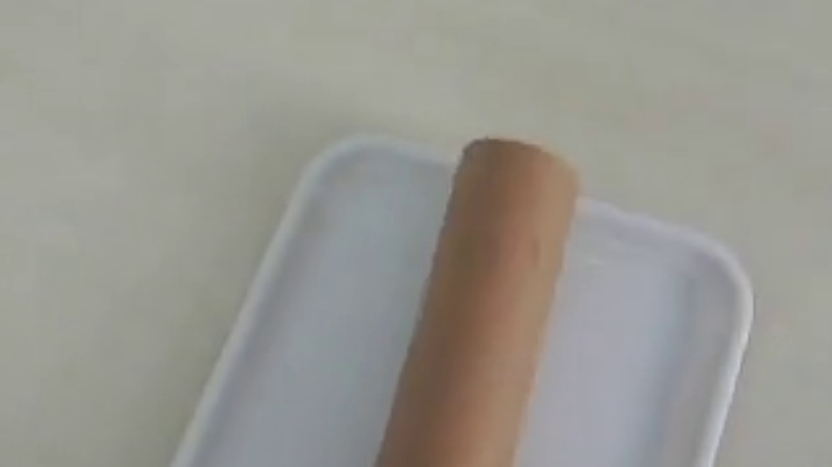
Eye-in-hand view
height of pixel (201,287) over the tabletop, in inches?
It's 0 inches up.
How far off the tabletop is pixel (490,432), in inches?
Its height is 2 inches.
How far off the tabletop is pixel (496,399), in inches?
It's 2 inches up.
